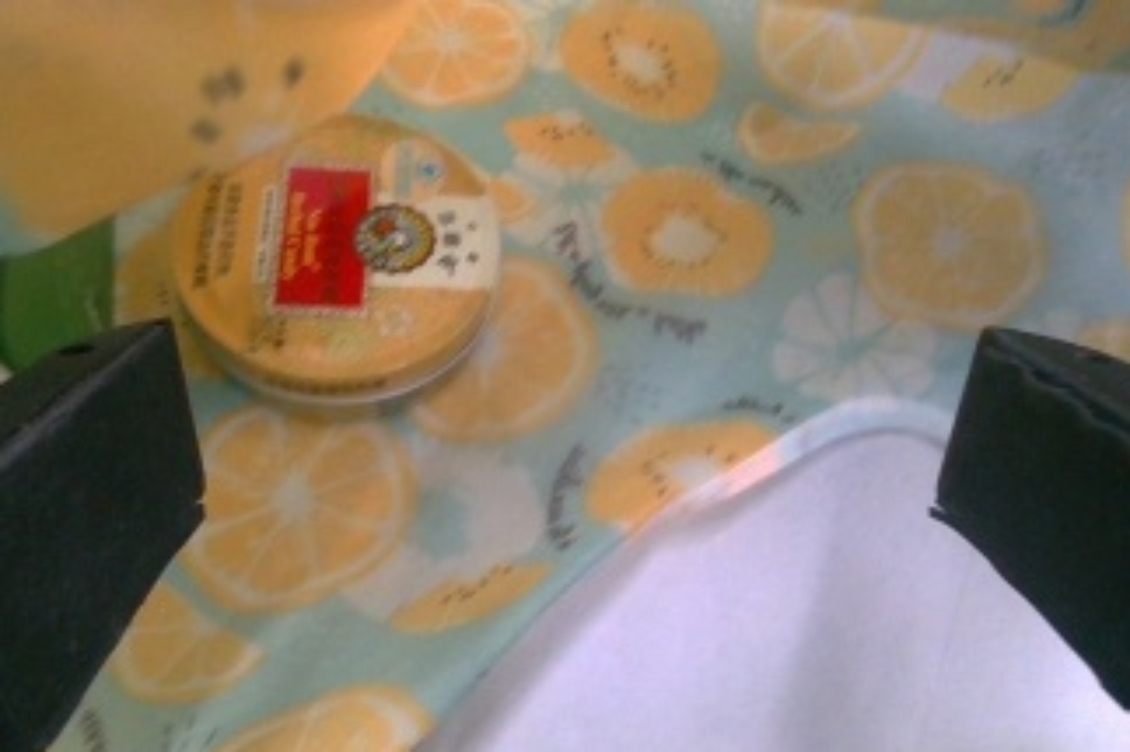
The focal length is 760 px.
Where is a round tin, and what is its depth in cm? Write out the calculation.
Pixel: (334, 260)
Endpoints: (200, 336), (488, 200)
Size in the image = √((488 − 200)² + (336 − 200)²) = 318 px
Actual size ≈ 7.3 cm
Distance from the camera = focal length × actual size ÷ size in the image = 760 × 7.3 ÷ 318 = 17.4 cm
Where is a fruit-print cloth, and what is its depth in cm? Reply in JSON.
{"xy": [687, 211], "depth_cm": 20.1}
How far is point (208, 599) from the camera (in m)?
0.15
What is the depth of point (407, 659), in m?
0.15
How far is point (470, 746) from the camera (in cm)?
14.7
